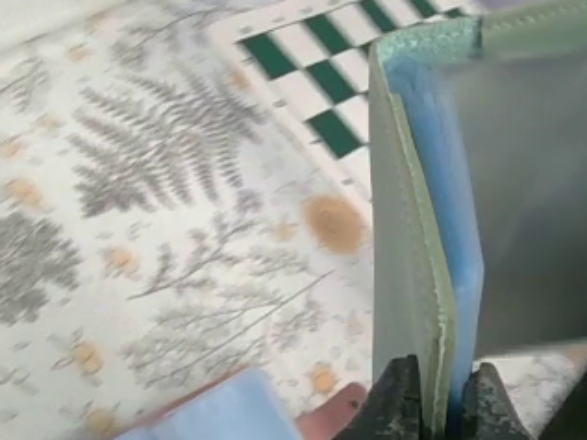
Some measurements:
[request] Am I right that the card holder near (413, 222) is closer to the camera than the spot at pixel (199, 124), or not?
A. Yes
B. No
[reply] A
[request] Estimate the distance between the camera and the spot at pixel (13, 403).
A. 126 mm
B. 385 mm
C. 72 mm
D. 220 mm
[reply] B
[request] how far is it the spot at pixel (293, 24) to the card holder near (413, 222)
A. 1911 mm
B. 531 mm
C. 3625 mm
D. 1008 mm
[reply] B
[request] How far into the scene is the spot at pixel (200, 91), counting from the camera?
A. 388 mm
B. 552 mm
C. 1117 mm
D. 785 mm
[reply] B
[request] What depth does the camera see the spot at pixel (139, 12) at?
A. 390 mm
B. 820 mm
C. 566 mm
D. 1190 mm
[reply] C
[request] Looking at this photo, what's the depth of the spot at pixel (195, 85)?
A. 552 mm
B. 1167 mm
[reply] A
[request] Can you tell how far the spot at pixel (293, 350) is from the camera?
A. 746 mm
B. 474 mm
C. 1174 mm
[reply] B
[request] Find the distance between the spot at pixel (293, 24) and the camera.
A. 446 mm
B. 643 mm
[reply] B
